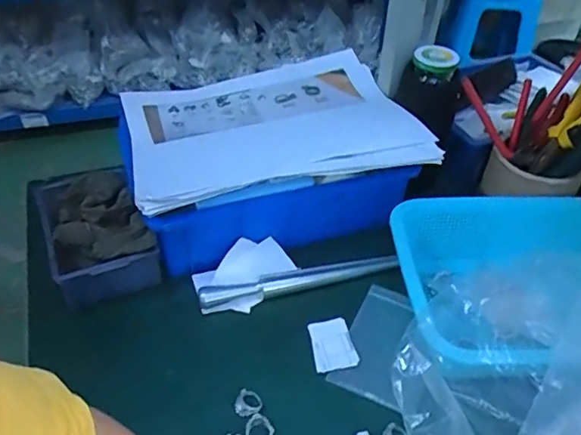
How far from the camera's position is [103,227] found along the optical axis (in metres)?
0.544

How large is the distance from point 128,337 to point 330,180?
25.0cm

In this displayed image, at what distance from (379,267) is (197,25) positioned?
71.21 inches

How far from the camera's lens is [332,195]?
559mm

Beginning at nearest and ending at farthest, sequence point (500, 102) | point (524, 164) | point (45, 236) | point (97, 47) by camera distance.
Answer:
point (45, 236) → point (524, 164) → point (500, 102) → point (97, 47)

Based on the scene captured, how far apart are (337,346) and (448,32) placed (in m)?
1.872

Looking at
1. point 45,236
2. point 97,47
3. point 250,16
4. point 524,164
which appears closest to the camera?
point 45,236

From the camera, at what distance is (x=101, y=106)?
8.214ft

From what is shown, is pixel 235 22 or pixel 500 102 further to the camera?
pixel 235 22

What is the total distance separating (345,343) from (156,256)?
0.200m

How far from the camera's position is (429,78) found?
1.918ft

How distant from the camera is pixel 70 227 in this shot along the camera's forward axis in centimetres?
55.6

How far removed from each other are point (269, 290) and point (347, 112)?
9.11 inches

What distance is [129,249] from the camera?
511mm

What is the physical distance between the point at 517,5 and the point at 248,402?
6.573 ft

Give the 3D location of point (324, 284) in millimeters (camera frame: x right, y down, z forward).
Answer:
(35, 69, 548)

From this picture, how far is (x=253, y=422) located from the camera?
0.435 metres

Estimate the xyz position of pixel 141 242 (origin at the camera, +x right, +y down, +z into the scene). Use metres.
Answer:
(-0.143, 0.024, 0.513)

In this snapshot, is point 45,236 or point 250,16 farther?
point 250,16

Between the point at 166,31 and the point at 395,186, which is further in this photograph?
the point at 166,31

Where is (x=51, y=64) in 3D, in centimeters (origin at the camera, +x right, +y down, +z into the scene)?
(-117.5, -75.4, 263.9)

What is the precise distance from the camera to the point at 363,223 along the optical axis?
0.602 m

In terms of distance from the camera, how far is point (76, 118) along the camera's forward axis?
2.581 metres
